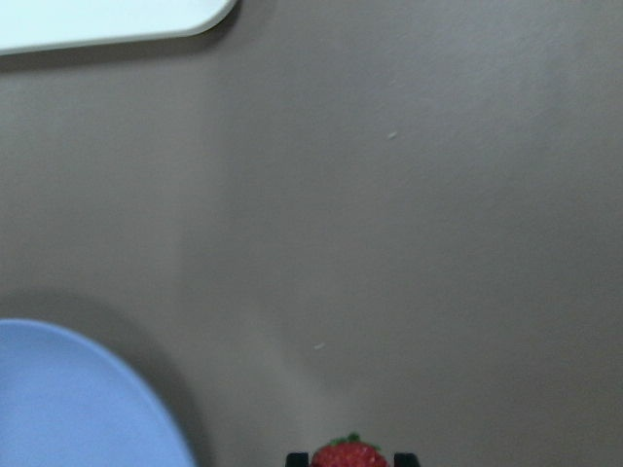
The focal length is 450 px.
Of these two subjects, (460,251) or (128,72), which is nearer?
(460,251)

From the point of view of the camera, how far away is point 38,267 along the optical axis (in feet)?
0.888

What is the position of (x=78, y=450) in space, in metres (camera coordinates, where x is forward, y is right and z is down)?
(0.250, -0.130, 0.122)

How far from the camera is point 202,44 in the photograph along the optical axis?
261 mm

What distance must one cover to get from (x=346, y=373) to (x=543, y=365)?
3.58 inches

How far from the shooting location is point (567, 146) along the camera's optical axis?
212mm

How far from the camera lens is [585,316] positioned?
203 mm

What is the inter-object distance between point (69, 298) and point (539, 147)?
0.877 ft

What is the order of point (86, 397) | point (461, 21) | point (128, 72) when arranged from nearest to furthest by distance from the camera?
point (461, 21) → point (86, 397) → point (128, 72)

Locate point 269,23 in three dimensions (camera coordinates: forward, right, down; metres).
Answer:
(0.253, -0.025, -0.117)

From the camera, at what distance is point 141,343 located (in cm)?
24.9

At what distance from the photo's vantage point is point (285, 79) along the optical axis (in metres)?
0.248

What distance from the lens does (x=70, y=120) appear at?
0.908 ft

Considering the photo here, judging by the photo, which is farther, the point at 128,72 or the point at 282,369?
the point at 128,72

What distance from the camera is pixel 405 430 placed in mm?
215

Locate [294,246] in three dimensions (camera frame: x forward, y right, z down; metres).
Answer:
(0.237, -0.010, 0.008)

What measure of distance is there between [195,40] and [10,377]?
0.226 meters

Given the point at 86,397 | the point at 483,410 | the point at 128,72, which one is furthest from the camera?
the point at 128,72

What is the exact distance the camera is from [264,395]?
0.759 feet

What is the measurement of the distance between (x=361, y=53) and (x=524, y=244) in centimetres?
12.8

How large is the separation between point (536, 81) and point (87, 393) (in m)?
0.288

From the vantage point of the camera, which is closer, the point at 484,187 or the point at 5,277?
the point at 484,187

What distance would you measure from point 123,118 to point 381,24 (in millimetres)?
158
